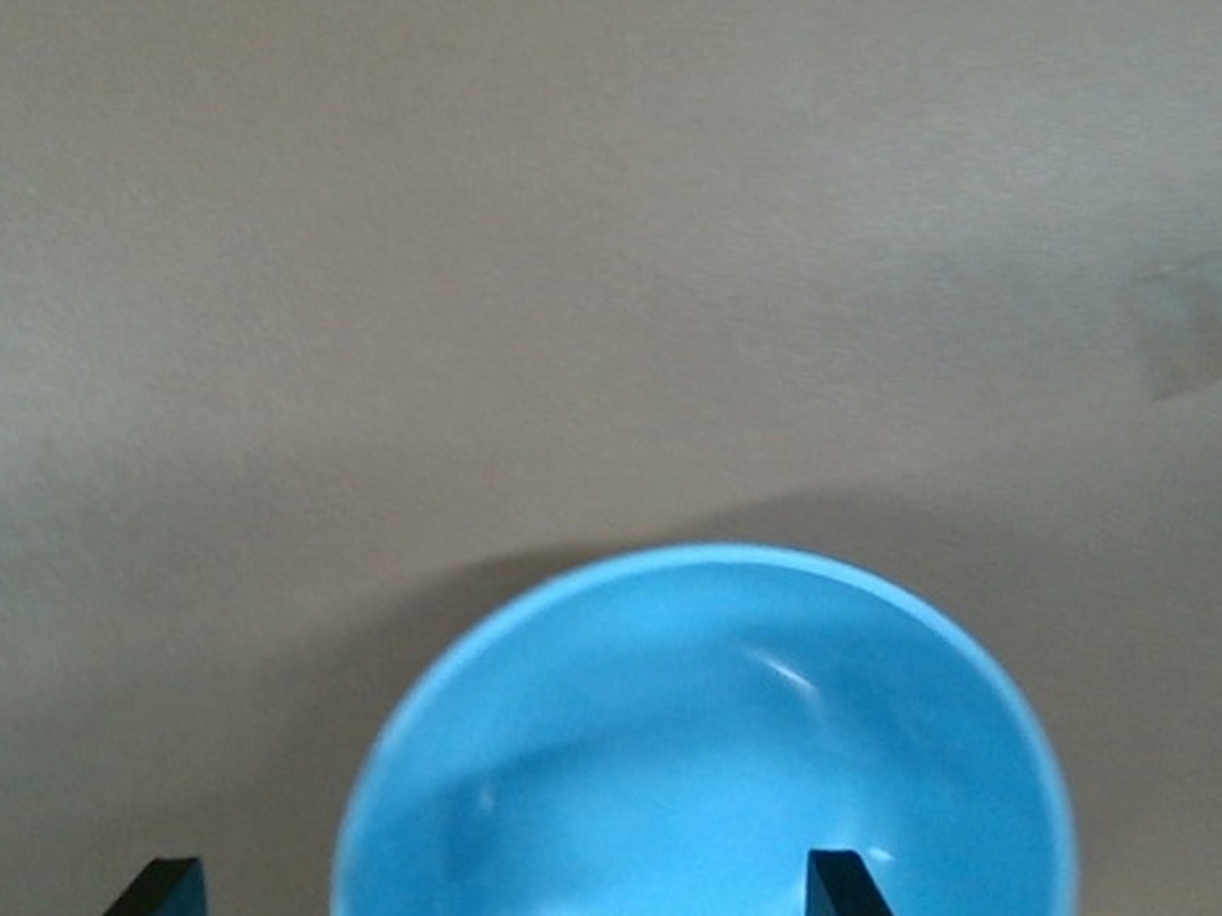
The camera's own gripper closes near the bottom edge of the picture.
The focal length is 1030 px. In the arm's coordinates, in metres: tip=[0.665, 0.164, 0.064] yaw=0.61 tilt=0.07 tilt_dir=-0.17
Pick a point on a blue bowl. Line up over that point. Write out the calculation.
Blue bowl: at (595, 801)
Going straight down, the gripper lands at: (514, 750)
Error right in the image ≈ 0.017 m
Error up in the image ≈ -0.014 m
Image right, in the arm's axes = (cos(yaw), sin(yaw)) = (cos(0.61), sin(0.61)) = (0.820, 0.573)
Image up, in the arm's axes = (-sin(yaw), cos(yaw)) = (-0.573, 0.820)
Move = error right · image right + error up · image up = 0.017 · (0.820, 0.573) + (-0.014) · (-0.573, 0.820) = (0.022, -0.002) m
New position = tip + move = (0.665, 0.164) + (0.022, -0.002) = (0.687, 0.162) m
Distance to move = √(0.022² + (-0.002)²) = 0.022 m
Lined up before moving (within 0.02 m)? 0.022 ≥ 0.02, so no
